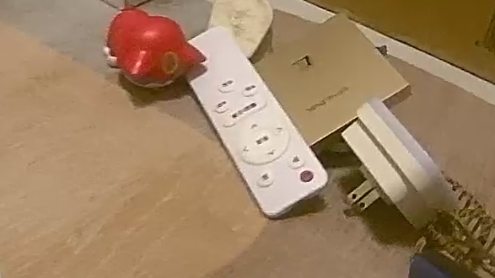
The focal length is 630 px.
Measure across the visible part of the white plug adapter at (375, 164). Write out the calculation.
Physical size ~ 6.6 cm
Edge pixels: (345, 129), (427, 224)
Apparent size = sqrt((427 - 345)**2 + (224 - 129)**2) = 125 px
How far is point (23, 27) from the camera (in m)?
0.436
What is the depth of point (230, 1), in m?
0.429
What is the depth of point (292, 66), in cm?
39.1
